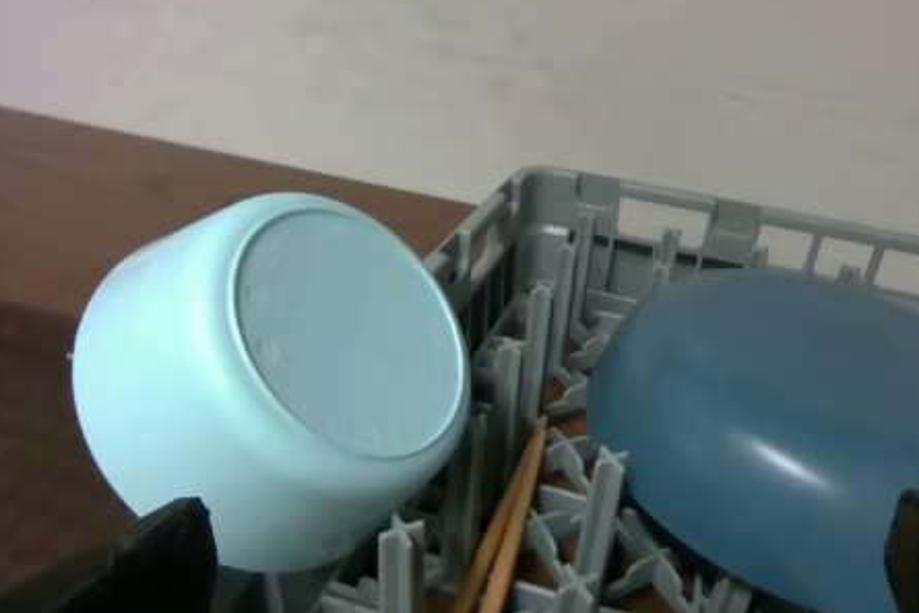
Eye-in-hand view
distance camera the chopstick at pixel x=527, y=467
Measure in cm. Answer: The camera is 32 cm from the chopstick at pixel x=527, y=467.
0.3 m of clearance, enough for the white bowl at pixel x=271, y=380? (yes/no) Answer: yes
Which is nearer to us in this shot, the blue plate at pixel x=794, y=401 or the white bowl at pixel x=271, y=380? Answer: The nearer one is the white bowl.
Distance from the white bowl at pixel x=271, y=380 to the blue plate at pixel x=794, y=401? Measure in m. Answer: Close to 0.17 m.
